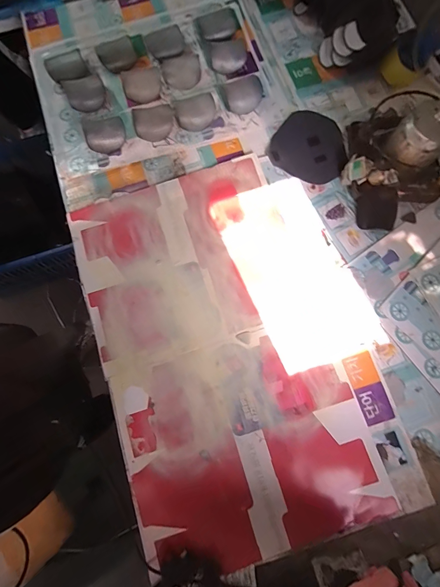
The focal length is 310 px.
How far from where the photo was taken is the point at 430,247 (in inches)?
27.26

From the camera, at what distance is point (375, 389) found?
0.622 meters

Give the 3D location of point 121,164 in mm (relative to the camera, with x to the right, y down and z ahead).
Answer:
(-238, -312, 745)

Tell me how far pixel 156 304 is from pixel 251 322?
8.10 inches

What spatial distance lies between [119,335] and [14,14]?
1.009 m

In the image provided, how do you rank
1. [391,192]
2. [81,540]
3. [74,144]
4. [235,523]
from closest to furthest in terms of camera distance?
[235,523]
[391,192]
[74,144]
[81,540]

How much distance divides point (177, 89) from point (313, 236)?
20.51 inches

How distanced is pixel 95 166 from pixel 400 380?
2.732ft

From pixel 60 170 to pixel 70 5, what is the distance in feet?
1.762

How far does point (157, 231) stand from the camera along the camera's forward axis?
69.9cm

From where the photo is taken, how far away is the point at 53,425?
19.84 inches

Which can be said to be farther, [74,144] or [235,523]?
[74,144]

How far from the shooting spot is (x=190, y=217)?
2.309 ft

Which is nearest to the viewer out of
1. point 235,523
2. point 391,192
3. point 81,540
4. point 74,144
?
point 235,523

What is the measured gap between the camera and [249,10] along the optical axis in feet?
2.842

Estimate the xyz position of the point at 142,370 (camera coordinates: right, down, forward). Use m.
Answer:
(-0.159, 0.157, 0.630)

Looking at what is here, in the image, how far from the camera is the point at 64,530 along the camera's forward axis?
892 millimetres

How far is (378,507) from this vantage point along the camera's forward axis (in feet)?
1.874

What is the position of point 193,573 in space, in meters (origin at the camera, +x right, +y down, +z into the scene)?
(-0.046, 0.492, 0.541)

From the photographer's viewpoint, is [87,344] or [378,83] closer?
[378,83]

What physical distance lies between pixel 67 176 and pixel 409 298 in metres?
0.826

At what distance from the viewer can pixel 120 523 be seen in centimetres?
126.9

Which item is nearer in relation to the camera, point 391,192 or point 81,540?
point 391,192
